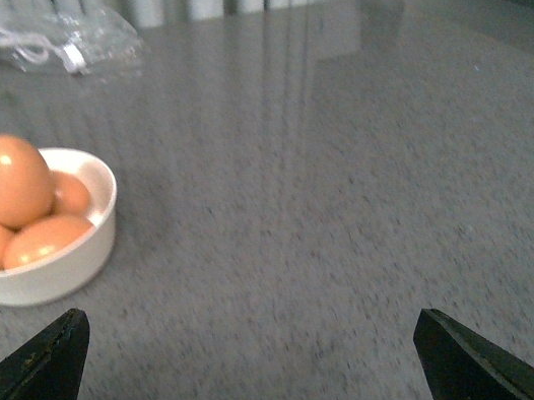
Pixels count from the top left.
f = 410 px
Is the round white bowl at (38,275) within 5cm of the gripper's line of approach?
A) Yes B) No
B

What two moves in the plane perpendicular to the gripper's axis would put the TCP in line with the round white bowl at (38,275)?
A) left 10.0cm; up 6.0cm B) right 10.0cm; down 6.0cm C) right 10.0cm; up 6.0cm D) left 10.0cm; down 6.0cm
D

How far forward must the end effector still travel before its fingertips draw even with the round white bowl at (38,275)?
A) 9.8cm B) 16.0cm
A

